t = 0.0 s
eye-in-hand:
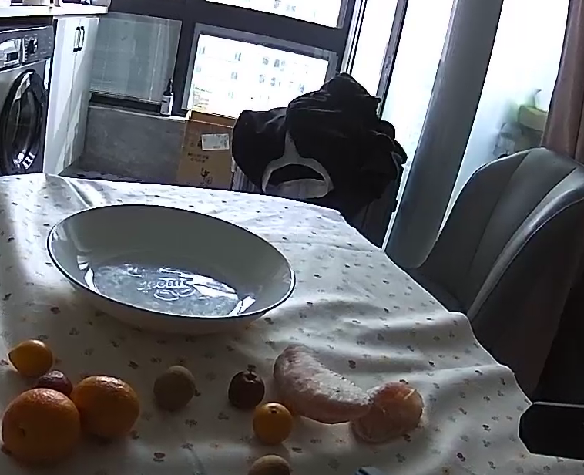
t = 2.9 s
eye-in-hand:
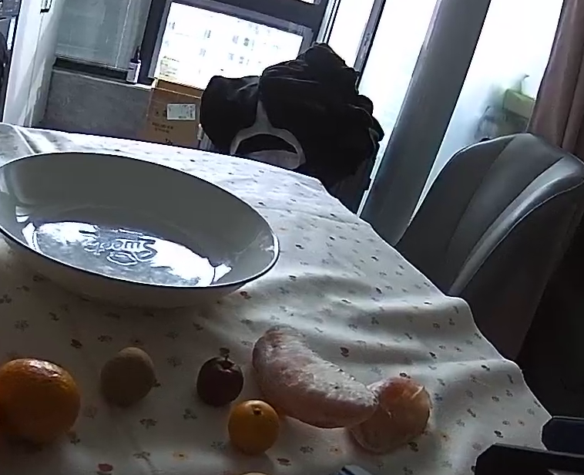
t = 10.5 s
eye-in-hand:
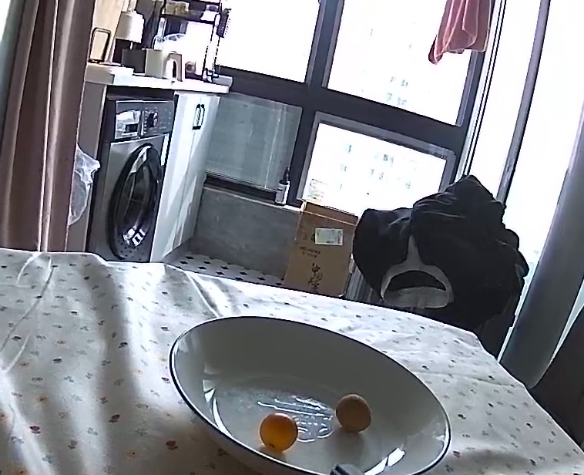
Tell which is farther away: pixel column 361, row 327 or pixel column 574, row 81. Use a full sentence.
In terms of distance to the camera, between pixel column 361, row 327 and pixel column 574, row 81 the larger belongs to pixel column 574, row 81.
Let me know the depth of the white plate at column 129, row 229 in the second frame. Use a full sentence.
From the lens, the white plate at column 129, row 229 in the second frame is about 1.4 feet away.
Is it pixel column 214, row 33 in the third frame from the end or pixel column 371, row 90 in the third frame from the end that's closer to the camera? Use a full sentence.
In the depth comparison of pixel column 214, row 33 in the third frame from the end and pixel column 371, row 90 in the third frame from the end, the closer one is pixel column 371, row 90 in the third frame from the end.
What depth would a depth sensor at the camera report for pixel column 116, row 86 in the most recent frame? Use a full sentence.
The camera sees pixel column 116, row 86 in the most recent frame at a depth of 5.5 feet.
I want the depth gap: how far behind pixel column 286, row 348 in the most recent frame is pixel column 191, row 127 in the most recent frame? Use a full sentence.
The depth of pixel column 191, row 127 in the most recent frame exceeds that of pixel column 286, row 348 in the most recent frame by 6.9 feet.
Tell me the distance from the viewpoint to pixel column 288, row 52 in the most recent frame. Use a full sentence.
Pixel column 288, row 52 in the most recent frame appears at a camera distance of 9.9 feet.
